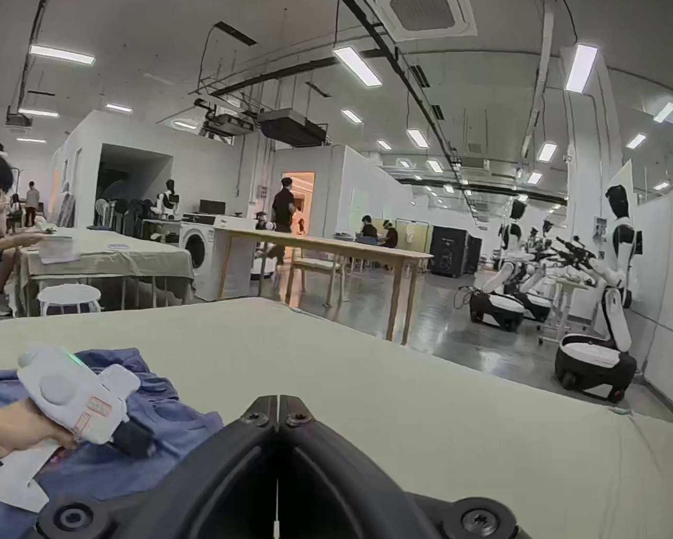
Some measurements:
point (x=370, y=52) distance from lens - 149 inches.
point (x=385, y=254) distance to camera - 72 inches.
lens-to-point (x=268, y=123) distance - 253 inches.
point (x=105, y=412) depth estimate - 9 inches.
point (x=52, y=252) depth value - 41 inches.
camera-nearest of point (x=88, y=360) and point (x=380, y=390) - Point (x=88, y=360).
